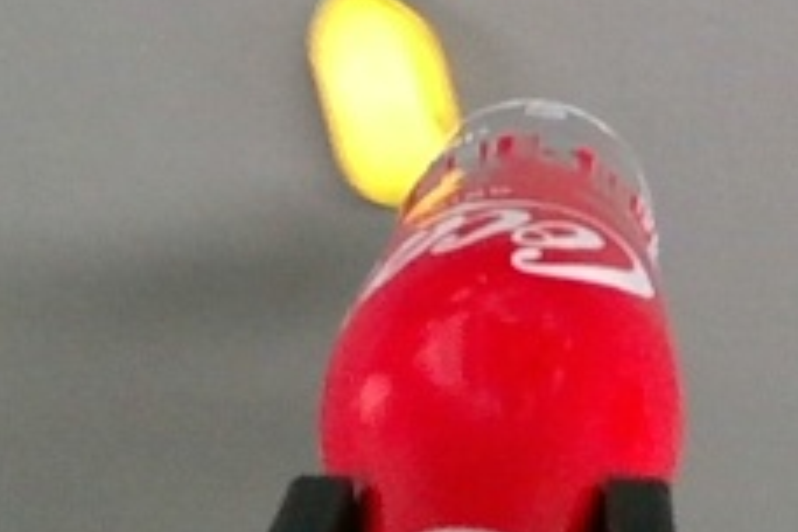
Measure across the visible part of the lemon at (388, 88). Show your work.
True size ≈ 5.1 cm
Edge pixels: (318, 109), (449, 71)
Size in pixels = √((449 − 318)² + (109 − 71)²) = 136 px
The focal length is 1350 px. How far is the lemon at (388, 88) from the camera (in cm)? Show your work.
Depth = focal length × true size / size in pixels = 1350 × 5.1 / 136 = 50.6 cm
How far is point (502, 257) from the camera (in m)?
0.174
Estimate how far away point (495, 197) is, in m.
0.198
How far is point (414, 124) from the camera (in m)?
0.489
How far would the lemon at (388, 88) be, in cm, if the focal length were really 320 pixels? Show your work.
Depth = focal length × true size / size in pixels = 320 × 5.1 / 136 = 12.0 cm
